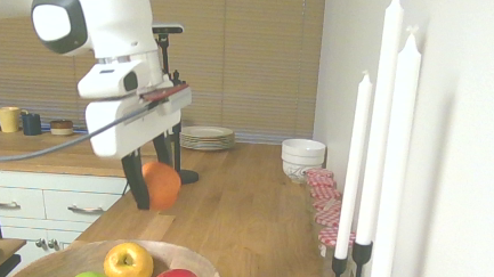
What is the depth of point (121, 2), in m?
0.579
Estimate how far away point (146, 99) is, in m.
0.664
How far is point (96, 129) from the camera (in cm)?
59.1
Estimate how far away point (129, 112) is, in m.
0.624
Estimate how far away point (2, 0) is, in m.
0.726
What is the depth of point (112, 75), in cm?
57.8
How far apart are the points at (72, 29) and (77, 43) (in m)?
0.025
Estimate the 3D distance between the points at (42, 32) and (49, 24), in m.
0.021
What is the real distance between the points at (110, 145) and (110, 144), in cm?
0.2
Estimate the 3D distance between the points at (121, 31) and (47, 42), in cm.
12.1
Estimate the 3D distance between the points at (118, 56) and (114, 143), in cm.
11.8
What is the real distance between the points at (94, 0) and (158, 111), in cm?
17.6
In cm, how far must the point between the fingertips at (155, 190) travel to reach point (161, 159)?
5.4
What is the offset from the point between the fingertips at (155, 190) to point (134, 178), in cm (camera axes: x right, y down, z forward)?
-2.1, -1.8, -5.6
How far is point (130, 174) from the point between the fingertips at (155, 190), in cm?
6.8
